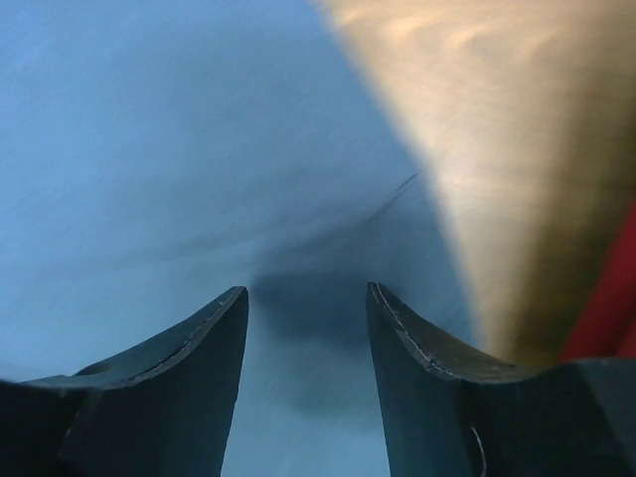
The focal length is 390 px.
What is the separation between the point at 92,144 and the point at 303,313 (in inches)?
4.31

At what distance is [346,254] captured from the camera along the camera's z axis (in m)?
0.157

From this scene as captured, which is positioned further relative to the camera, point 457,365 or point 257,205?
point 257,205

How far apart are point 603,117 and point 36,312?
246 mm

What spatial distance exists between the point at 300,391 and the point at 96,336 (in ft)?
0.312

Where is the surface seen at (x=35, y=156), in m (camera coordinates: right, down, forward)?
(-0.117, -0.035, 0.160)

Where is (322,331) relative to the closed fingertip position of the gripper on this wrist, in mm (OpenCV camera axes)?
(6, 19, 16)

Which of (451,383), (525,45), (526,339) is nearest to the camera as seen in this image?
(451,383)

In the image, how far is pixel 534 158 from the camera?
0.473ft

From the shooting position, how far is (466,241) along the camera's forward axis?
5.98 inches

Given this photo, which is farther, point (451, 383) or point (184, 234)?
point (184, 234)

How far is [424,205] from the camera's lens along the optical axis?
151 millimetres

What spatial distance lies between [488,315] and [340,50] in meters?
0.117

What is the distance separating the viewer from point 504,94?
0.141 m

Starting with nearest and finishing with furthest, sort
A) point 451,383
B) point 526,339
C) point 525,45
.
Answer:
point 451,383 → point 525,45 → point 526,339

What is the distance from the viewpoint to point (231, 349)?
117 mm

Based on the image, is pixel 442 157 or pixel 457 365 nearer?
pixel 457 365

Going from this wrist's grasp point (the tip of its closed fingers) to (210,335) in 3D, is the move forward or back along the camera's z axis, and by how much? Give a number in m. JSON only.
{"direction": "back", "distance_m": 0.052}

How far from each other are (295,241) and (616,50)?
13.3cm

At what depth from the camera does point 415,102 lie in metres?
0.143

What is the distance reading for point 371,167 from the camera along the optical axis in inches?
5.88

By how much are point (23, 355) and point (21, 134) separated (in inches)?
3.97

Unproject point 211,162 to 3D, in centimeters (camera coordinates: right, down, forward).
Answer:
(-4.3, -3.1, 15.4)

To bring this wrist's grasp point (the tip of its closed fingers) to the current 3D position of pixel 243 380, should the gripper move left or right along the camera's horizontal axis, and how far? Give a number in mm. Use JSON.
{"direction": "left", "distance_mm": 28}

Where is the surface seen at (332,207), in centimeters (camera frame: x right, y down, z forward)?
(0.5, -1.3, 15.4)

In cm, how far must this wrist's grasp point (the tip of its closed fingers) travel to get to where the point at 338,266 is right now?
1.8

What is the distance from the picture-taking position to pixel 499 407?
0.045 meters
